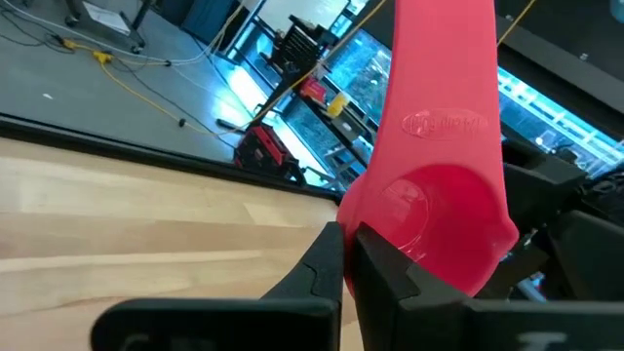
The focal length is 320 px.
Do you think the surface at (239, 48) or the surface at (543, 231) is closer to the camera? The closer one is the surface at (543, 231).
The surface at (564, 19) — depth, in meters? Its depth is about 2.56 metres.
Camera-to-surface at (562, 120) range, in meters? The camera is 2.63 metres from the surface at (562, 120).
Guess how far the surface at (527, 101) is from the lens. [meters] I'd estimate 2.75 metres.
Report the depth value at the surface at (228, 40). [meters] I'd estimate 4.59 metres.
